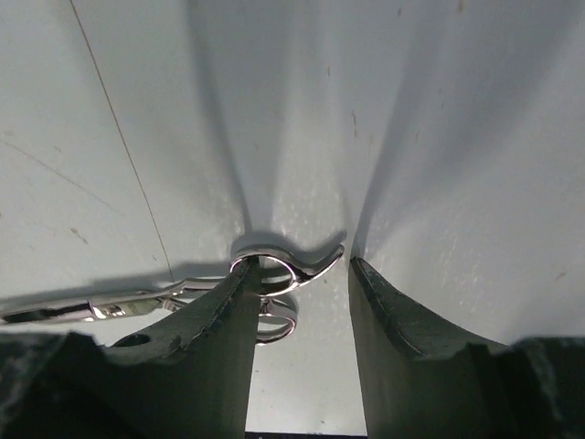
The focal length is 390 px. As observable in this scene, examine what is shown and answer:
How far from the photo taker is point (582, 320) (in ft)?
0.547

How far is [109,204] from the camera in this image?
134 mm

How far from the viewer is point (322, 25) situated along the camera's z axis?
0.304 ft

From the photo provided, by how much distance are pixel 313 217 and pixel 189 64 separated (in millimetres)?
61

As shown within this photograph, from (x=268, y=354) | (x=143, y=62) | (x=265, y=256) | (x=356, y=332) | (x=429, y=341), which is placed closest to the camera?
(x=429, y=341)

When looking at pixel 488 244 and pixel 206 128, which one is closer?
pixel 206 128

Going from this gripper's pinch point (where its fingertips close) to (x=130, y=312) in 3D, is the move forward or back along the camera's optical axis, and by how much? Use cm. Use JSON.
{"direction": "forward", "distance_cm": 2.1}

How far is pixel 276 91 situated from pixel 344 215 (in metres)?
0.048

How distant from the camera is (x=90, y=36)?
9.7 cm

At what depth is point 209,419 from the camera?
72 mm

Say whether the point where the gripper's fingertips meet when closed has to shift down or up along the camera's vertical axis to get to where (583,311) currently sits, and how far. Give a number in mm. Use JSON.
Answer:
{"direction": "down", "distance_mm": 22}

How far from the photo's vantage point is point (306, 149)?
0.381 ft

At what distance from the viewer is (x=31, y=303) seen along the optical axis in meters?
0.174

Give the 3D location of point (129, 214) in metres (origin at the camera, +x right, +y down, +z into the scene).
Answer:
(-0.056, -0.002, 0.137)

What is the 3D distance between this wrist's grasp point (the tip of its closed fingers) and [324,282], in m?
0.013

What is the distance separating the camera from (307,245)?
143mm

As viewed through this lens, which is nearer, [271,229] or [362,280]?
[362,280]

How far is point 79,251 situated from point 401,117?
125mm

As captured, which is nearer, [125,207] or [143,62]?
[143,62]

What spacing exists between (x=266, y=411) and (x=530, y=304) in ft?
0.536

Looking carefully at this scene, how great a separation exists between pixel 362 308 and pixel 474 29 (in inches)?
3.02

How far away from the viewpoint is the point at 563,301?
15.8 cm

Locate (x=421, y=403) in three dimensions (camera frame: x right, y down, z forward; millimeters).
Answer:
(19, 27, 57)

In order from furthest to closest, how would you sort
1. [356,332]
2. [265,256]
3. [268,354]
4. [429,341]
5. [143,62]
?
[268,354] > [265,256] > [356,332] > [143,62] > [429,341]

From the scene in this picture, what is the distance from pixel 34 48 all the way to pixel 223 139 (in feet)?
0.168

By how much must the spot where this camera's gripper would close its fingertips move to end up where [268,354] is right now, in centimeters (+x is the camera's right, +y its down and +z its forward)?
(-1.7, 4.9, 4.6)

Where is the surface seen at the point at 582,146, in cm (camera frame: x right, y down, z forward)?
(8.4, -2.1, 11.0)
